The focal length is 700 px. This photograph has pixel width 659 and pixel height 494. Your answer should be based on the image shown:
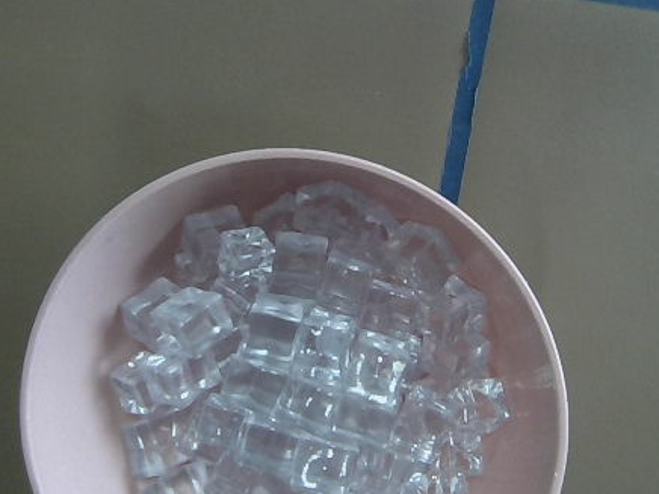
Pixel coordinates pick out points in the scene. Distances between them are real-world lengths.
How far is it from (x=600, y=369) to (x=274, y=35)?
0.757 ft

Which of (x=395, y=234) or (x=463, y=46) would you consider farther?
(x=463, y=46)

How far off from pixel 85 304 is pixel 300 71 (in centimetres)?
14.8

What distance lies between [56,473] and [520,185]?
0.782 ft

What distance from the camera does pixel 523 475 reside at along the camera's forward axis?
281 mm

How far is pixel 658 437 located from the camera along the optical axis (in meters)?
0.34

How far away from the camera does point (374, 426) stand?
0.978 ft

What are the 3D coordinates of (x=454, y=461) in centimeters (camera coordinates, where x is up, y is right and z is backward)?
(-9.3, 5.4, -30.6)

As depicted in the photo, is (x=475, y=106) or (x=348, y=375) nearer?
(x=348, y=375)

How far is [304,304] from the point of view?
0.30 m

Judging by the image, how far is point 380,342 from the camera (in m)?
0.29

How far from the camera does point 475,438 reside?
0.31 metres

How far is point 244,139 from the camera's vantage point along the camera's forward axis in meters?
0.35

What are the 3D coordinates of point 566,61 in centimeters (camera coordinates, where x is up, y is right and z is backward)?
(8.9, 11.4, -32.7)

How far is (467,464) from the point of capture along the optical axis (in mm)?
307

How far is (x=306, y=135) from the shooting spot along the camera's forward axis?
1.135ft

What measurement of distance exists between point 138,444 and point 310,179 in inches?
5.62

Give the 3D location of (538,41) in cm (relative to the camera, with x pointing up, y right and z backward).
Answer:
(9.9, 10.1, -32.7)

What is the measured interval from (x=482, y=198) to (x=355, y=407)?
0.12 m

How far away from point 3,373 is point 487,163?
27.3 centimetres

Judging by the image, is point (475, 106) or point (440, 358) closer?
point (440, 358)
